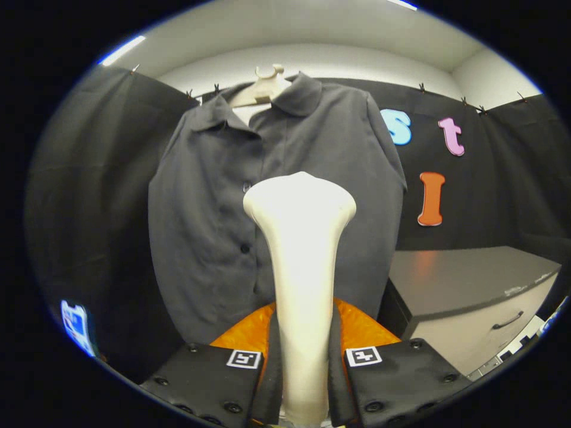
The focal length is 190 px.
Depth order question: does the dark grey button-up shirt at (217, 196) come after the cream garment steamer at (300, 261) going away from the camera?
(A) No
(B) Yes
B
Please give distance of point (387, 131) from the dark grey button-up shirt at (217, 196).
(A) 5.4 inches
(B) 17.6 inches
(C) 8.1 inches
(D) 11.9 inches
D
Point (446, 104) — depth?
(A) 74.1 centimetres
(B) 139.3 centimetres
A
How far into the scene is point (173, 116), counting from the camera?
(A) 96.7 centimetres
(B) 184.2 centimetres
A
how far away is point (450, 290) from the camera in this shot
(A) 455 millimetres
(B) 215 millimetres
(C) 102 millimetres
B
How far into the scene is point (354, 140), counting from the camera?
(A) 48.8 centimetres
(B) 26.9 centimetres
B
